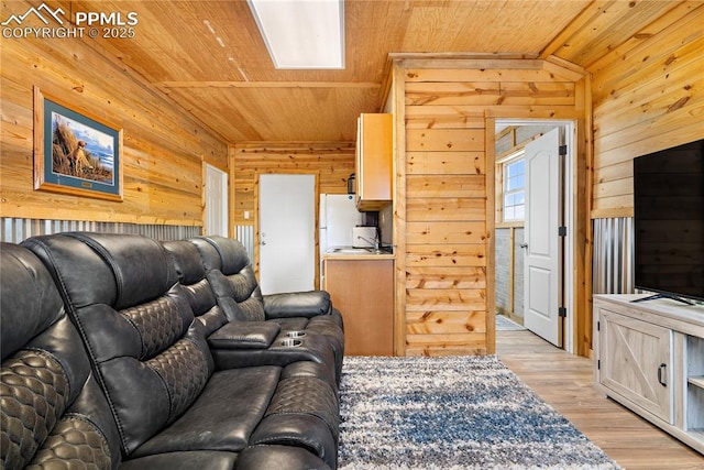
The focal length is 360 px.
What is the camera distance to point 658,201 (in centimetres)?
216

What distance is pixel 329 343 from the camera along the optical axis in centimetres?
199

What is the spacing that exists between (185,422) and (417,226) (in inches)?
95.7

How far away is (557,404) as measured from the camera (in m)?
2.33

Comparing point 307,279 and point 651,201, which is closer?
point 651,201

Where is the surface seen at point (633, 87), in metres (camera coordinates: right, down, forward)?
(2.15, -1.13, 2.77)

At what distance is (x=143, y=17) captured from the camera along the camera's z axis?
2520mm

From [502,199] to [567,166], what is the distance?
1.95 meters

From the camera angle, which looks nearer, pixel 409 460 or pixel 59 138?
pixel 409 460

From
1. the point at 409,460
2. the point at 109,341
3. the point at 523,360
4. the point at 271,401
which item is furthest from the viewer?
the point at 523,360

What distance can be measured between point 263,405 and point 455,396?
1508 mm

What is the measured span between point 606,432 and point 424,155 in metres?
2.31

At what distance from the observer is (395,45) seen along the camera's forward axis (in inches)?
117

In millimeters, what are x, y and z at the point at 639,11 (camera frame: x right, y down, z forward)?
(1928, -1497, 2426)

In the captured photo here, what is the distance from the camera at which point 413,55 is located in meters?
3.13

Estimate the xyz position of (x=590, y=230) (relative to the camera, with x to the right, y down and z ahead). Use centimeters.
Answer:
(212, -4, 321)

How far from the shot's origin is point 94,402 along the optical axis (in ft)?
3.32

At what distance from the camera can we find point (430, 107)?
3.23 m

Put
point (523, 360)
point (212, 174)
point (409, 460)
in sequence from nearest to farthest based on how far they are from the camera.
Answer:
point (409, 460), point (523, 360), point (212, 174)

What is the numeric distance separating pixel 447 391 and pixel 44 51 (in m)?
3.43

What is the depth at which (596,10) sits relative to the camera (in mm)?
2449

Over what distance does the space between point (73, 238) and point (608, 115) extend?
373 centimetres

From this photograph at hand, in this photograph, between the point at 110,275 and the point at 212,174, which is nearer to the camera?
the point at 110,275
